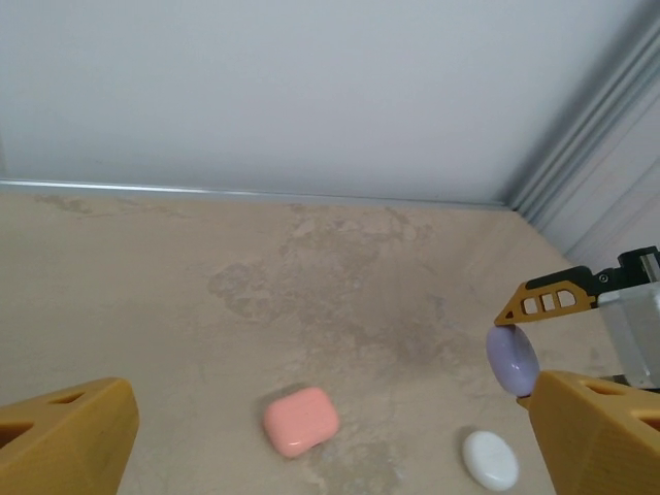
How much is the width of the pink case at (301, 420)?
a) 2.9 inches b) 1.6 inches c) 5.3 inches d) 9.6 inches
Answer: b
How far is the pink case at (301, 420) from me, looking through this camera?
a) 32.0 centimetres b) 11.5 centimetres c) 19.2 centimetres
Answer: a
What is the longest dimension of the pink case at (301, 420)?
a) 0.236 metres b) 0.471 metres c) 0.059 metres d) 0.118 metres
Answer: c
